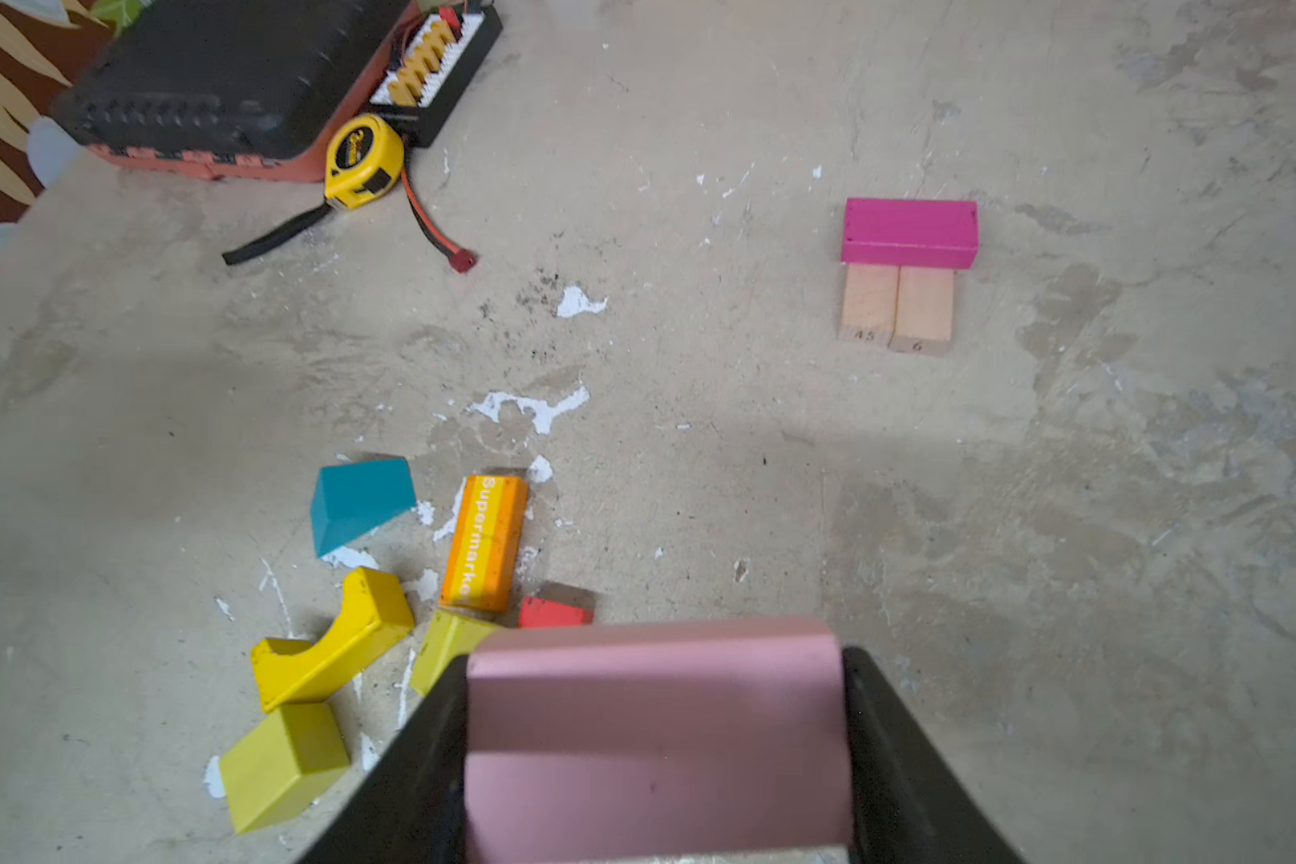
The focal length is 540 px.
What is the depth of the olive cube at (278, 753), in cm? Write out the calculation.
Physical size ≈ 4.0 cm
Edge pixels: (266, 717), (299, 813)
Apparent size = √((299 - 266)² + (813 - 717)²) = 102 px
Depth = focal length × physical size / apparent size = 540 × 4.0 / 102 = 21.2 cm
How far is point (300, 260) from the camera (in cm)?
39.0
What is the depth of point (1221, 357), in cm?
23.9
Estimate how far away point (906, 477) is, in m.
0.244
